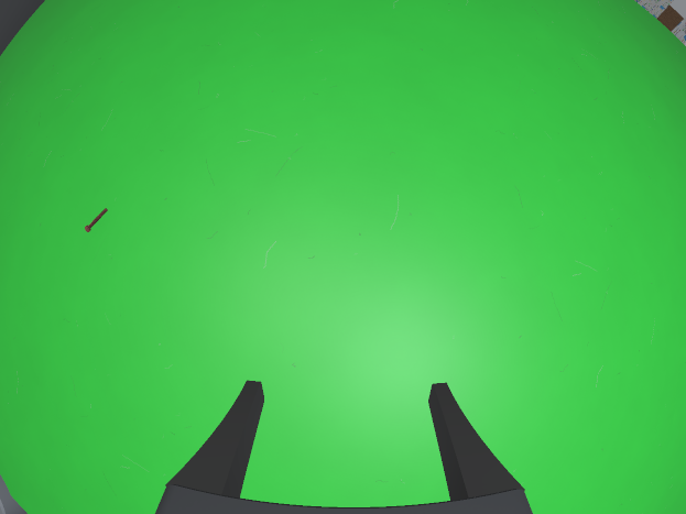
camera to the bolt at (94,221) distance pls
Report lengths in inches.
7.2

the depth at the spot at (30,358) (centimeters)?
16.7

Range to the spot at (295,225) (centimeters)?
18.7

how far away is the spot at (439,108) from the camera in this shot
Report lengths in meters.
0.202

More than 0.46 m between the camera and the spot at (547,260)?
No.

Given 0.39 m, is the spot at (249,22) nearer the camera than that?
Yes.

